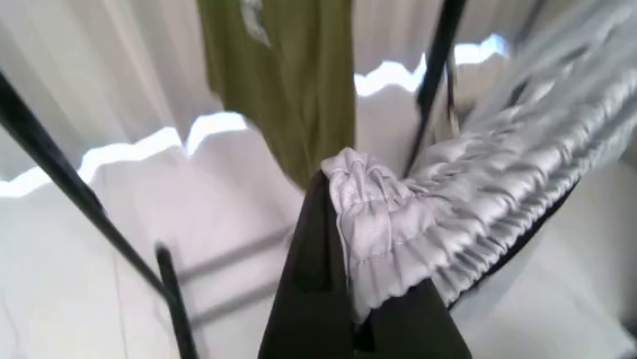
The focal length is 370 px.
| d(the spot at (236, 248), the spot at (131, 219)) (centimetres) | 37.5 |
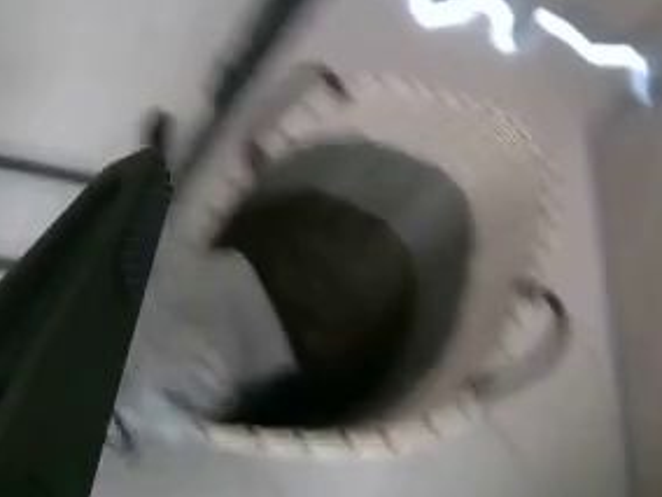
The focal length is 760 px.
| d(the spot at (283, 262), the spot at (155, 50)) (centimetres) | 39.7 |
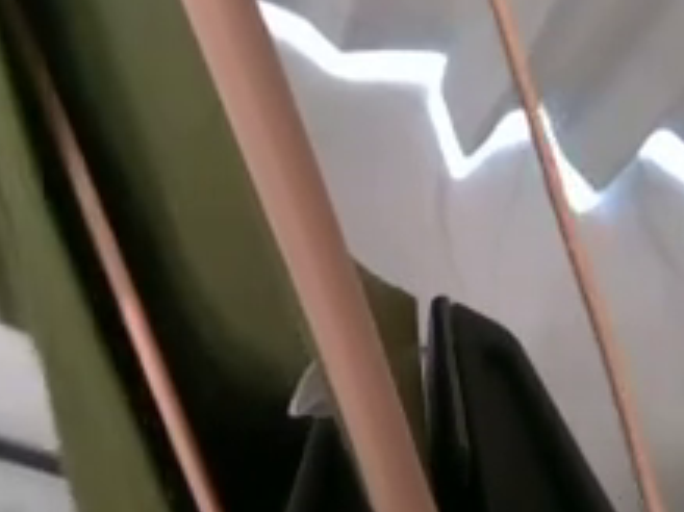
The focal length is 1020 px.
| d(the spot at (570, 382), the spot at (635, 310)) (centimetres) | 12.6 |
